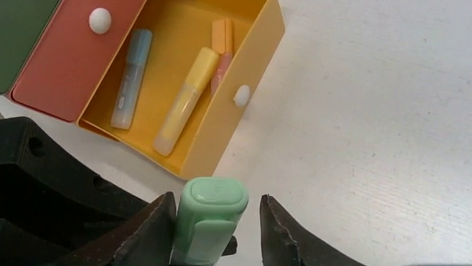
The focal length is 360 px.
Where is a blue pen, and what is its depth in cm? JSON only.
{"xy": [139, 48], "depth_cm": 40.3}
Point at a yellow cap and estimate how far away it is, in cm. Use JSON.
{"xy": [202, 69], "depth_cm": 35.8}
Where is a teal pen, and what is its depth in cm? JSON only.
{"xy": [212, 202], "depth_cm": 12.1}
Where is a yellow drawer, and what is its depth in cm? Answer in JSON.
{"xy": [184, 3], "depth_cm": 41.2}
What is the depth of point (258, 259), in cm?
33.5
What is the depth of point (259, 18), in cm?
31.0
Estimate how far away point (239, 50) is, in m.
0.307
